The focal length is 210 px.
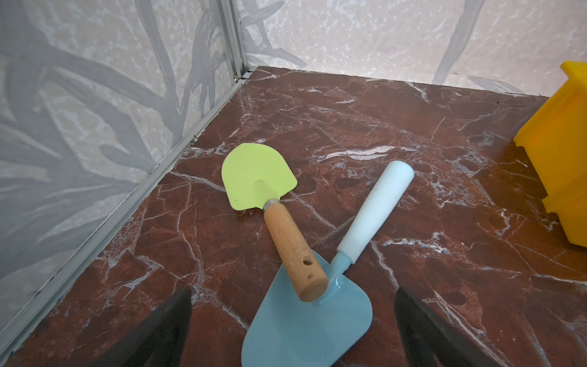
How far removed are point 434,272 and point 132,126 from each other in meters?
0.38

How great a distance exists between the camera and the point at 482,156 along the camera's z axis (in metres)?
0.24

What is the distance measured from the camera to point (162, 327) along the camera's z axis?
0.07 meters

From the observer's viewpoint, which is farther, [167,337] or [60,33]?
[60,33]

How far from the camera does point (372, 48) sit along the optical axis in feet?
1.20

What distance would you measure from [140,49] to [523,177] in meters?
0.48

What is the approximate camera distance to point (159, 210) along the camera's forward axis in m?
0.21

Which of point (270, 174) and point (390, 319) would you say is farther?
point (270, 174)

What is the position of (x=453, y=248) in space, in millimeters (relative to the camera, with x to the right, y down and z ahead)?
(141, 54, 179)

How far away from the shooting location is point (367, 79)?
36.0 centimetres

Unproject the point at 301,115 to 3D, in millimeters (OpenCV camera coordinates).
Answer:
(15, -92, 304)

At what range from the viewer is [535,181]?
0.712ft

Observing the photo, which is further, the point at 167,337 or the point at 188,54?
the point at 188,54

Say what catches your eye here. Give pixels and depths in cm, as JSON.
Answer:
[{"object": "green trowel", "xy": [259, 176], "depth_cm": 22.6}, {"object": "blue trowel", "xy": [308, 320], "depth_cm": 13.6}]

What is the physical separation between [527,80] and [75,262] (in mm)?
667

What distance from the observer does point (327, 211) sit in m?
0.20

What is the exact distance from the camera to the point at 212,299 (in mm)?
160

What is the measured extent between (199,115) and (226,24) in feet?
0.53
